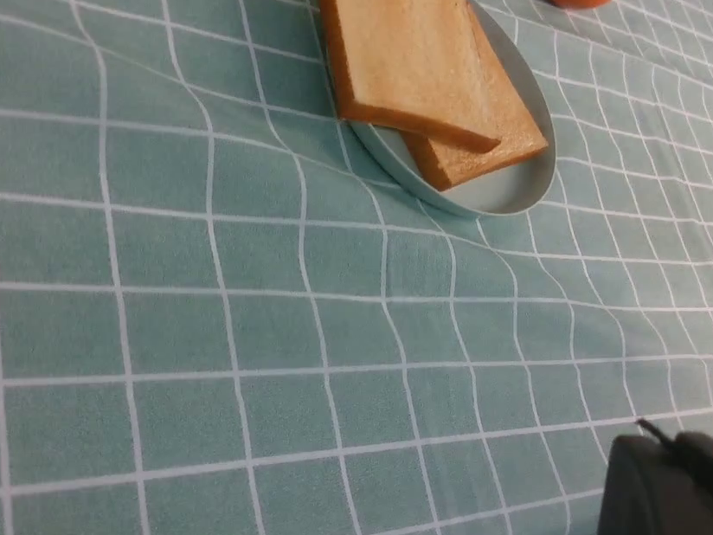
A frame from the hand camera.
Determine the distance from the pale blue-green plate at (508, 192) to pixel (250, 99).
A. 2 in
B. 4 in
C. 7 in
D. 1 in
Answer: C
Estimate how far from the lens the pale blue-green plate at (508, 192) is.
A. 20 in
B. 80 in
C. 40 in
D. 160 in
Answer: A
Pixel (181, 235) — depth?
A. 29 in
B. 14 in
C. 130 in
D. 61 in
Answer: B
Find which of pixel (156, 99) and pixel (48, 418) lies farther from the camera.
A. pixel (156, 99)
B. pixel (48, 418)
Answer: A
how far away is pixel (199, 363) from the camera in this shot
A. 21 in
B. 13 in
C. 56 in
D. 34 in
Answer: B
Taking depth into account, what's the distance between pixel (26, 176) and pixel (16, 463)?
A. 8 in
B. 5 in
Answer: B
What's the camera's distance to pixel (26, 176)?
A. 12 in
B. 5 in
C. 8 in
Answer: A
